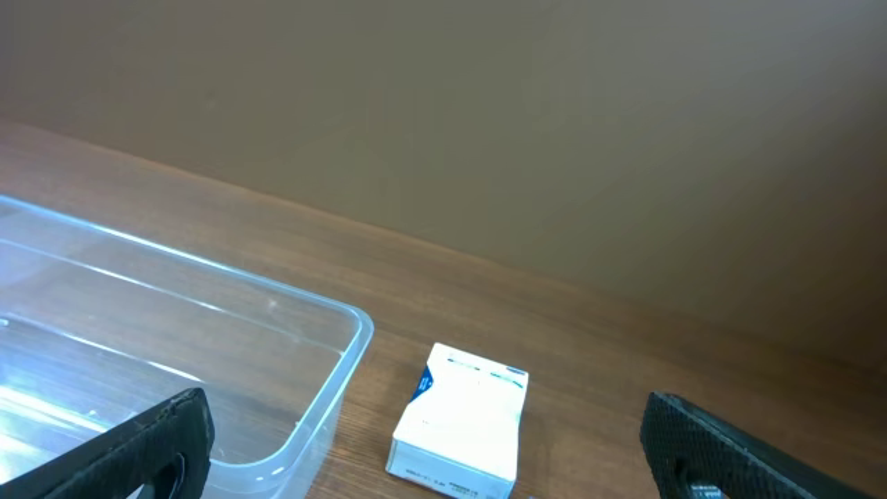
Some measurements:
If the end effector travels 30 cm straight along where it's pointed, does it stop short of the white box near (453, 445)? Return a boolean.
False
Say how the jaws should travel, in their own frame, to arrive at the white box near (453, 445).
0.8 cm right, then 15.7 cm down, then 13.1 cm forward
